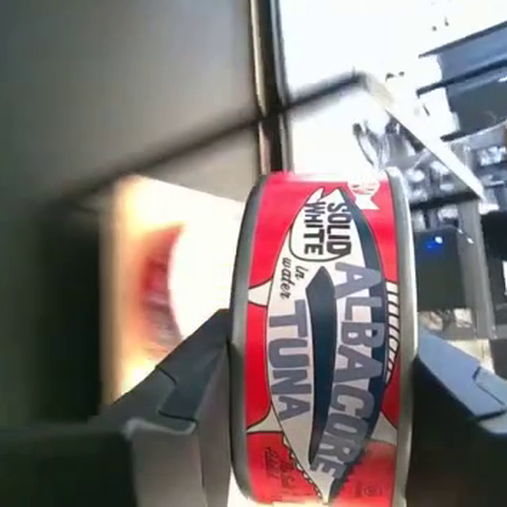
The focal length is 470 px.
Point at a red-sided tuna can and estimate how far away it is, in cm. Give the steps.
Pixel: (324, 272)
Edge pixels: (233, 334), (416, 338)
Size in pixels = √((416 − 233)² + (338 − 334)²) = 183 px
True size ≈ 3.3 cm
Depth = focal length × true size ÷ size in pixels = 470 × 3.3 ÷ 183 = 8.5 cm
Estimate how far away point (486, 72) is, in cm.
324.6
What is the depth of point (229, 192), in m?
0.39
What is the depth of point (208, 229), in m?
0.24
